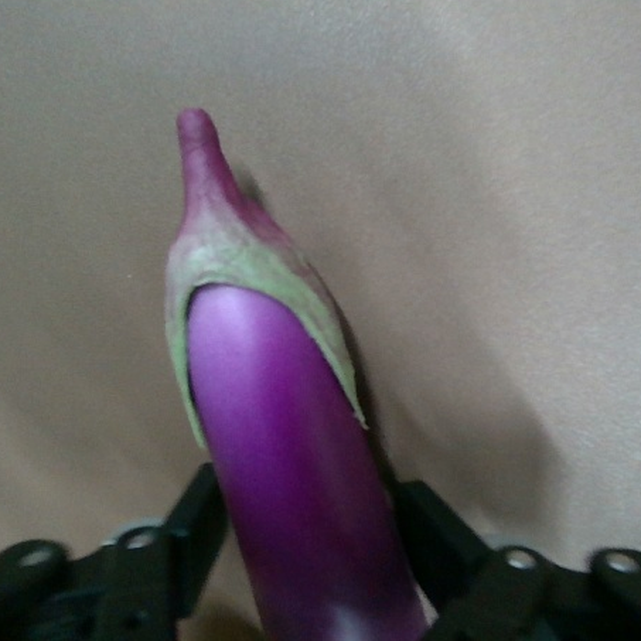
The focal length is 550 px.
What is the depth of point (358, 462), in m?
0.116
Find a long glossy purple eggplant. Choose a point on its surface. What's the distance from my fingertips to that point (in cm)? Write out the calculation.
Where the fingertips would meet: pixel (315, 514), depth ≈ 16.4 cm
Long glossy purple eggplant: pixel (265, 375), depth ≈ 10.4 cm
Forward = object depth - fingertip depth = 10.4 - 16.4 = -6.0 cm
Right of the fingertips ≈ -0.6 cm
Down from the fingertips ≈ -4.9 cm
Distance = sqrt(forward^2 + right^2 + down^2) = sqrt((-6.0)^2 + (-0.6)^2 + (-4.9)^2) = 7.8 cm
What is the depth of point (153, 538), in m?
0.117
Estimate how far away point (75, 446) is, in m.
0.162
